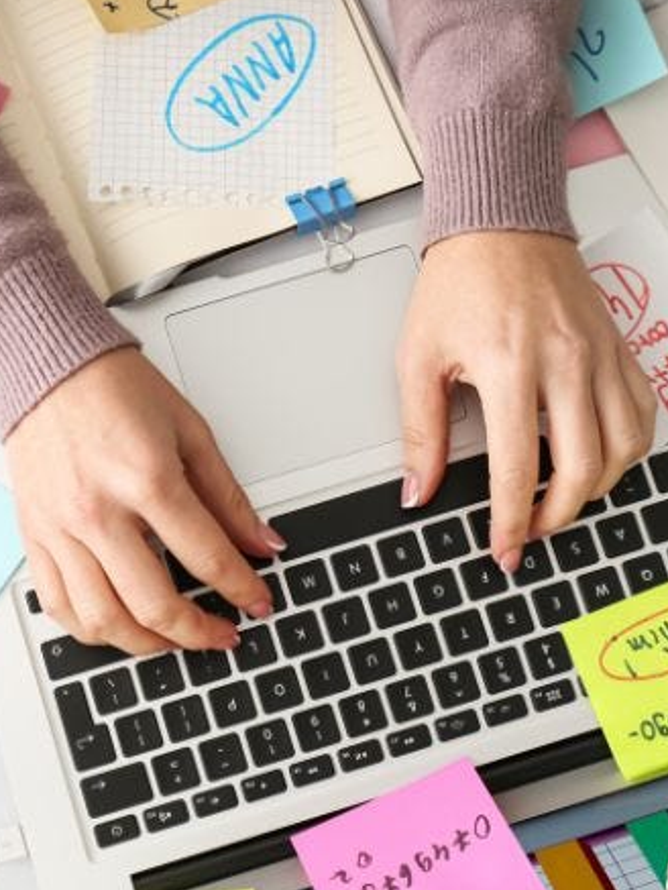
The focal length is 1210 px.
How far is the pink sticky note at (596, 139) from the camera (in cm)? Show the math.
Edge pixels: (567, 163), (625, 145)
Actual span ~ 3.4 cm
Apparent span = sqrt((625 - 567)**2 + (163 - 145)**2) = 61 px
Depth = focal length * actual span / apparent span = 1210 * 3.4 / 61 = 67.4 cm
